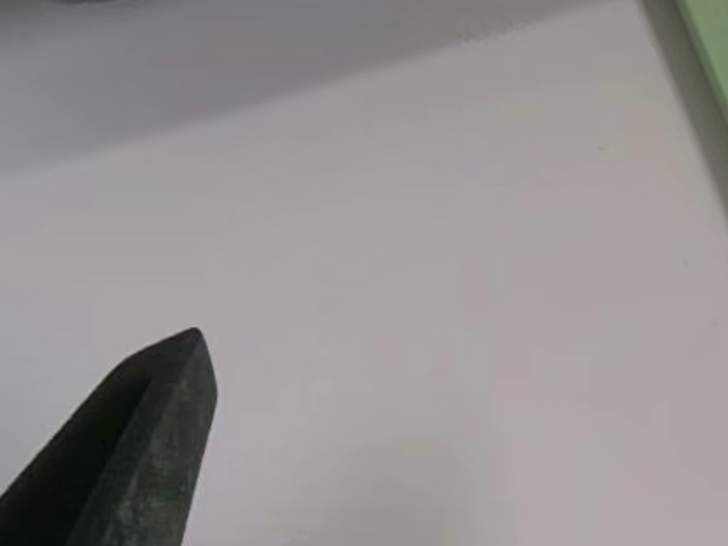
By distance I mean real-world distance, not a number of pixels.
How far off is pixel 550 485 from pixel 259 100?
5.59 inches

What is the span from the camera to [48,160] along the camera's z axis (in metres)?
0.347

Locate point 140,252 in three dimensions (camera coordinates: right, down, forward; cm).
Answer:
(-6.0, -0.5, 32.9)

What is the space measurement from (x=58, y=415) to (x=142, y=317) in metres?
0.034

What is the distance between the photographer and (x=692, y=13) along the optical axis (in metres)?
0.317

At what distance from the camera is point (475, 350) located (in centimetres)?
30.0

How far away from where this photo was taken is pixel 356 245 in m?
0.319

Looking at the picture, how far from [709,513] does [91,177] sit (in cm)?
19.7

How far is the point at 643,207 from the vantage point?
1.012 feet

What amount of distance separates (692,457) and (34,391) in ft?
0.578

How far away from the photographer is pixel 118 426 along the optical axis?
0.351 ft

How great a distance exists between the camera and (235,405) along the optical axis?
0.306 metres

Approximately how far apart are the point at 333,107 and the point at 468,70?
0.132 feet

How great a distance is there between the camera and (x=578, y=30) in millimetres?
335

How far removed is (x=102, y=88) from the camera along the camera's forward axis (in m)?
0.354

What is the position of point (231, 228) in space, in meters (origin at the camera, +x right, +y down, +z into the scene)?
(-0.035, -0.012, 0.328)

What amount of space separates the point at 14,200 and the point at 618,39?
0.587ft

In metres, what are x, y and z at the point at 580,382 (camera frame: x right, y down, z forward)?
(0.057, 0.029, 0.292)
